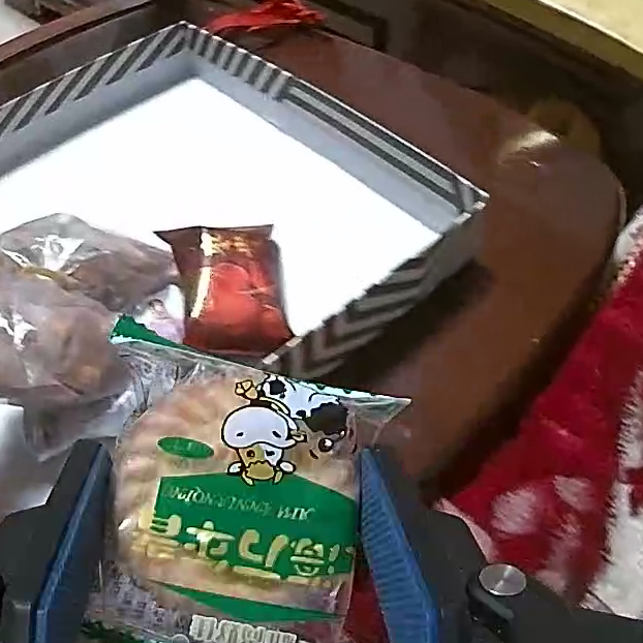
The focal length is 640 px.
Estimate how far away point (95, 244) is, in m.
0.239
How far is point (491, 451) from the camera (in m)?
0.239
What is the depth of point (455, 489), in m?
0.230
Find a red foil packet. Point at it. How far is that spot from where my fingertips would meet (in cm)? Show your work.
Where the fingertips would meet: at (236, 484), depth: about 12.9 cm
Red foil packet: at (230, 265), depth: about 24.1 cm
Forward = object depth - fingertip depth = 24.1 - 12.9 = 11.2 cm
Right of the fingertips: about -0.2 cm
Down from the fingertips: about -5.3 cm
Distance = sqrt(forward^2 + right^2 + down^2) = sqrt(11.2^2 + (-0.2)^2 + (-5.3)^2) = 12.4 cm
